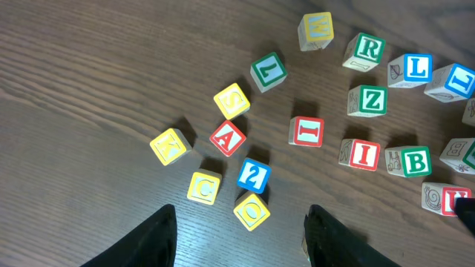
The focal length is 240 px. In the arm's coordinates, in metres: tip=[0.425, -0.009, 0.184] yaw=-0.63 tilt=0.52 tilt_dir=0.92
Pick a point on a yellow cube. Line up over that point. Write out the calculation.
Yellow cube: pixel (231, 100)
Going straight down, the gripper lands at: (236, 171)
Error right in the picture ≈ -0.006 m
Error up in the picture ≈ 0.079 m
Picture right, in the arm's axes = (cos(yaw), sin(yaw)) = (cos(-0.63), sin(-0.63)) = (0.808, -0.589)
Picture up, in the arm's axes = (-sin(yaw), cos(yaw)) = (0.589, 0.808)
Move = error right × picture right + error up × picture up = -0.006 × (0.808, -0.589) + 0.079 × (0.589, 0.808) = (0.042, 0.067) m
Target = tip + move = (0.425, -0.009) + (0.042, 0.067) = (0.467, 0.058) m
Distance to move = √(0.042² + 0.067²) = 0.079 m
Lined up to begin with (within 0.02 m)? 0.079 ≥ 0.02, so no
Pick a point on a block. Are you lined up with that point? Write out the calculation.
Block: pixel (450, 87)
Going straight down, the gripper lands at: (236, 171)
Error right in the picture ≈ 0.229 m
Error up in the picture ≈ 0.095 m
Picture right, in the arm's axes = (cos(yaw), sin(yaw)) = (cos(-0.63), sin(-0.63)) = (0.808, -0.589)
Picture up, in the arm's axes = (-sin(yaw), cos(yaw)) = (0.589, 0.808)
Move = error right × picture right + error up × picture up = 0.229 × (0.808, -0.589) + 0.095 × (0.589, 0.808) = (0.241, -0.058) m
Target = tip + move = (0.425, -0.009) + (0.241, -0.058) = (0.666, -0.067) m
Distance to move = √(0.241² + (-0.058)²) = 0.248 m
Lined up (within 0.02 m)? 0.248 ≥ 0.02, so no
